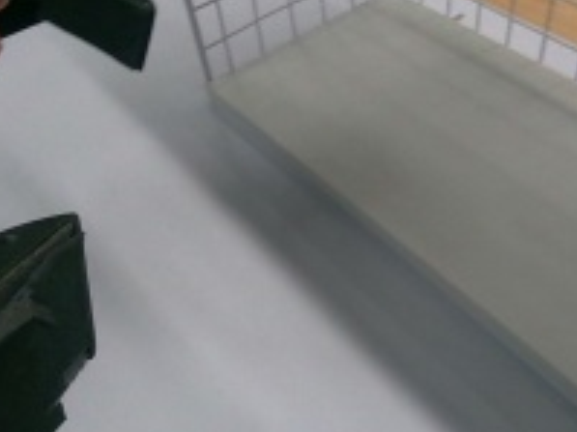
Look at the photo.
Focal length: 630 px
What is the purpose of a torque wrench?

A torque wrench is used to tighten a fastener to a specified torque.

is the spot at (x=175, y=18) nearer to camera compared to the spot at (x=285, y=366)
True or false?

False

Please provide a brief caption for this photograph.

Gripper beside a wire-sided shelf

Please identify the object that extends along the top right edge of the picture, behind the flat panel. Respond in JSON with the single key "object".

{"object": "wire grid"}

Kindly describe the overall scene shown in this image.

Two dark gripper fingers enter from the left side of the picture, above a smooth white surface. On the right is an empty, flat, greyish panel bordered by a metal wire grid, with a shadow falling along its near edge. A patch of wood-coloured material is visible in the top right corner.

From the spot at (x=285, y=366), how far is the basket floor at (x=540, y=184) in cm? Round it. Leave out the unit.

15

